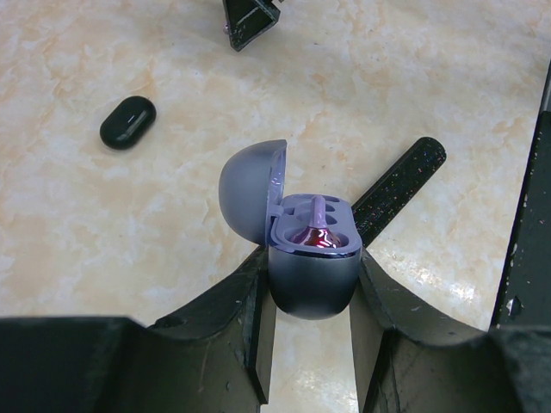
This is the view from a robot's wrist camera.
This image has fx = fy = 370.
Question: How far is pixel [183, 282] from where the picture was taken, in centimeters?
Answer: 36.3

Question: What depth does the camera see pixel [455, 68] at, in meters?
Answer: 0.477

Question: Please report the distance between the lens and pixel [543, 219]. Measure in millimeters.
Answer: 392

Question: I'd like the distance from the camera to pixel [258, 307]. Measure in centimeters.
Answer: 9.4

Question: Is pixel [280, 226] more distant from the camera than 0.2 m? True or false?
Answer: false

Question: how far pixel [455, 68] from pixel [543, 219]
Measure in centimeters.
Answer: 22.8

